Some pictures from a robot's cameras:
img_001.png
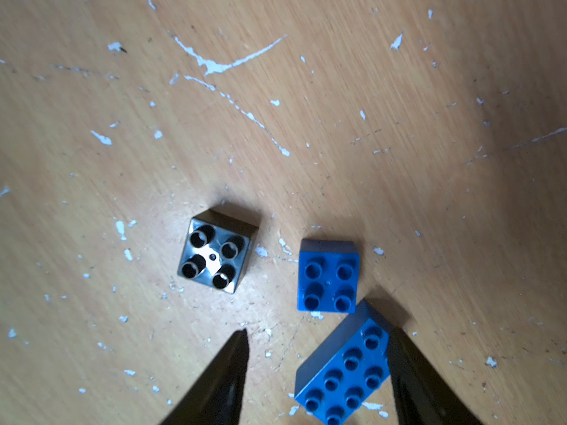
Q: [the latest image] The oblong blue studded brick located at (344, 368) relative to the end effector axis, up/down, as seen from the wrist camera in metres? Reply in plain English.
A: The gripper's vertical error to the oblong blue studded brick located at (344, 368), expressed in its own frame, is 0.048 meters down.
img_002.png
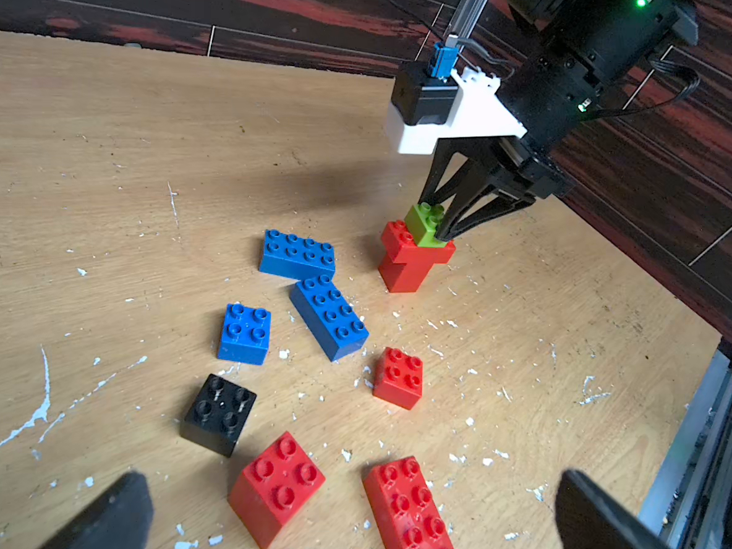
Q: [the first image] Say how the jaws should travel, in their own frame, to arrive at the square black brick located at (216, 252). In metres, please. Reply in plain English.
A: In the tool frame, the square black brick located at (216, 252) is offset from the fingertips by 0.049 meters to the left, 0.009 meters up and 0.040 meters forward.
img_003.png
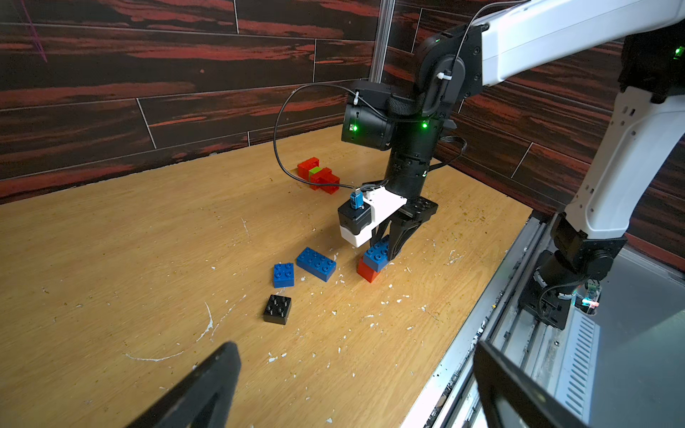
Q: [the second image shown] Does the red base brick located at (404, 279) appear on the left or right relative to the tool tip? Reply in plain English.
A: Horizontally, the red base brick located at (404, 279) is offset from the gripper to the right.
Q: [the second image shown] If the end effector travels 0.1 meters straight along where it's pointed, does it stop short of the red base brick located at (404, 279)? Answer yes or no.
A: yes
